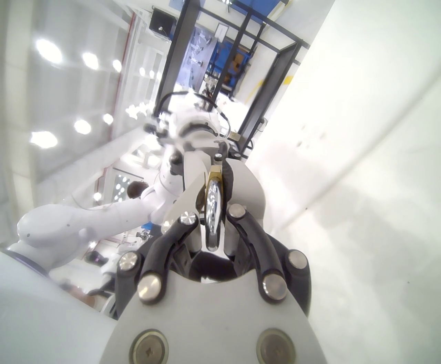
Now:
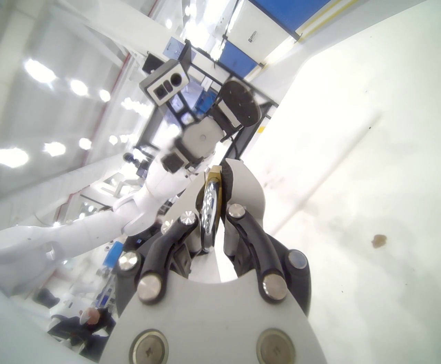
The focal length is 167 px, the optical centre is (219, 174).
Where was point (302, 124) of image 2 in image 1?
[351, 59]
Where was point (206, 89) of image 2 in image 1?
[221, 40]
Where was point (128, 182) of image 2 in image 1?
[153, 152]
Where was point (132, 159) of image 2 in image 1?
[152, 130]
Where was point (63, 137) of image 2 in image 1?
[86, 114]
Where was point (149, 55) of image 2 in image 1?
[155, 10]
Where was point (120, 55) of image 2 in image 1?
[125, 17]
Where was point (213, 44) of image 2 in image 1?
out of view
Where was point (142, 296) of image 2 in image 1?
on the gripper
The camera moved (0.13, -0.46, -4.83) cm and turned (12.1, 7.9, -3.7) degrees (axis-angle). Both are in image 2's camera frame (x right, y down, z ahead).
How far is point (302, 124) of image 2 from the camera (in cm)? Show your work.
In image 1: (351, 59)
Lens distortion: too large to triangulate
Estimated depth ≈ 35.5 cm
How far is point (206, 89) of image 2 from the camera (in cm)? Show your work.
In image 1: (221, 40)
Lens distortion: small
Without the rotation = (221, 40) rotated by (-12.1, -7.9, 3.7) degrees = (206, 89)
Parallax in x = 206 - 206 = 0 px, too small to triangulate
Estimated depth ≈ 359.9 cm
